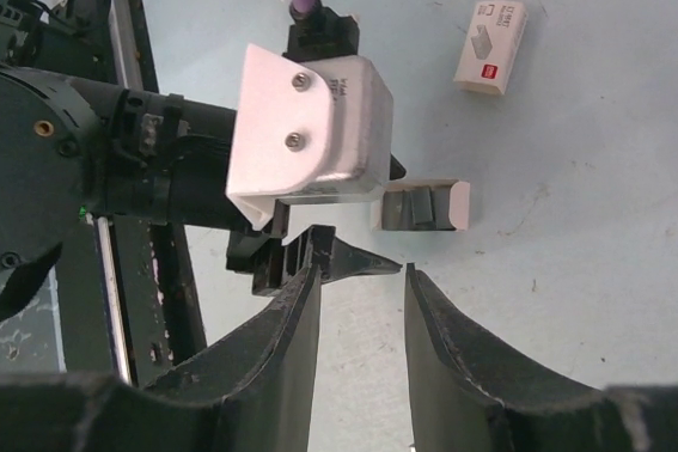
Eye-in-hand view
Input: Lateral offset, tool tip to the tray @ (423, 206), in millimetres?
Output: 38 millimetres to the right
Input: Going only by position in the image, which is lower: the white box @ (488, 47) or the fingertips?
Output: the fingertips
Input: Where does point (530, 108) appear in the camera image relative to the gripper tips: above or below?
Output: above
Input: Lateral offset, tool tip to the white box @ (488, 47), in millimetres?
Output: 77 millimetres to the right
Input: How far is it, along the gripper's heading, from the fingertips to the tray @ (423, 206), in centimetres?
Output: 13.1 centimetres
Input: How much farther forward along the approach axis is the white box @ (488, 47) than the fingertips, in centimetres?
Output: 20.0 centimetres
